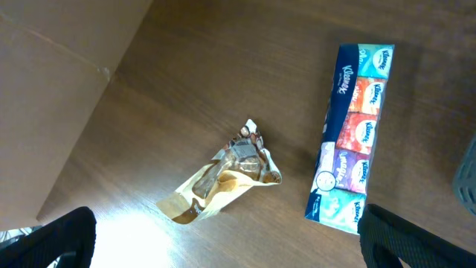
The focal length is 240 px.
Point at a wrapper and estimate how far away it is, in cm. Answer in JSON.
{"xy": [226, 175], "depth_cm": 39.3}
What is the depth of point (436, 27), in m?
0.375
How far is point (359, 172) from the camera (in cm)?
31.8
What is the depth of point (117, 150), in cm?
52.8
